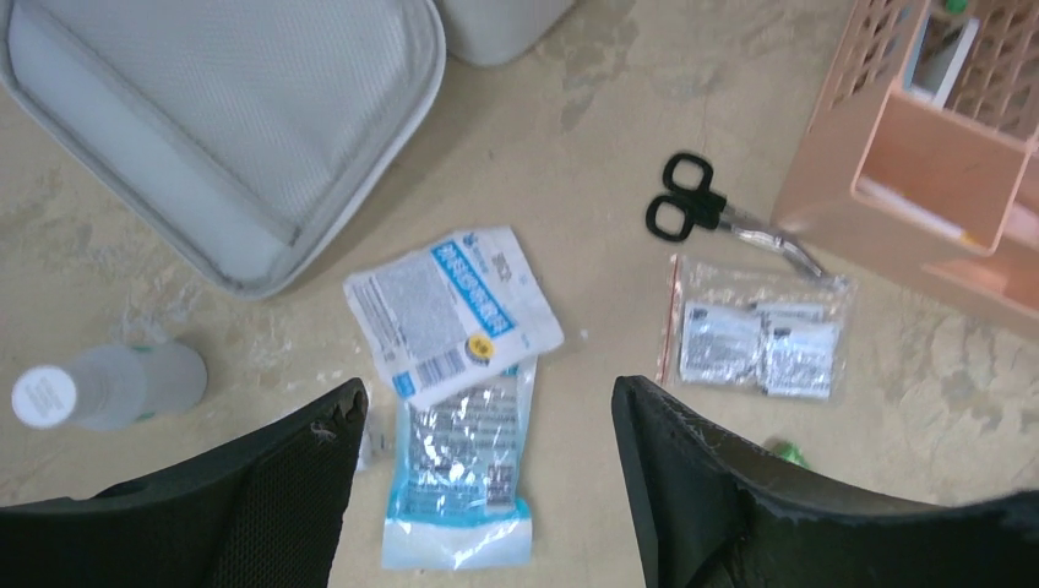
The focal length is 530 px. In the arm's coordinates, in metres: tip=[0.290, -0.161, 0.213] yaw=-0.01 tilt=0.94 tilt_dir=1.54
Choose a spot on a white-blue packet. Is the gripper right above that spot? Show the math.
White-blue packet: at (455, 308)
Going straight down, the gripper lands at: (506, 371)
Gap right in the picture: about -0.032 m
Gap up in the picture: about 0.039 m
Picture right, in the arm's axes = (cos(yaw), sin(yaw)) = (cos(-0.01), sin(-0.01)) = (1.000, -0.010)
Picture up, in the arm's axes = (-sin(yaw), cos(yaw)) = (0.010, 1.000)
Move = gap right * picture right + gap up * picture up = -0.032 * (1.000, -0.010) + 0.039 * (0.010, 1.000) = (-0.032, 0.039) m
Goal = tip + move = (0.290, -0.161) + (-0.032, 0.039) = (0.258, -0.122) m
Distance to move = sqrt((-0.032)^2 + 0.039^2) = 0.050 m
Lined up (within 0.02 m)? 0.050 >= 0.02, so no
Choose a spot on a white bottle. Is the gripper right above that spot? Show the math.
White bottle: at (112, 386)
Going straight down, the gripper lands at: (506, 371)
Gap right in the picture: about -0.200 m
Gap up in the picture: about -0.007 m
Picture right, in the arm's axes = (cos(yaw), sin(yaw)) = (cos(-0.01), sin(-0.01)) = (1.000, -0.010)
Picture up, in the arm's axes = (-sin(yaw), cos(yaw)) = (0.010, 1.000)
Move = gap right * picture right + gap up * picture up = -0.200 * (1.000, -0.010) + (-0.007) * (0.010, 1.000) = (-0.200, -0.005) m
Goal = tip + move = (0.290, -0.161) + (-0.200, -0.005) = (0.090, -0.166) m
Distance to move = sqrt((-0.200)^2 + (-0.005)^2) = 0.200 m
Lined up (within 0.02 m)? 0.200 >= 0.02, so no
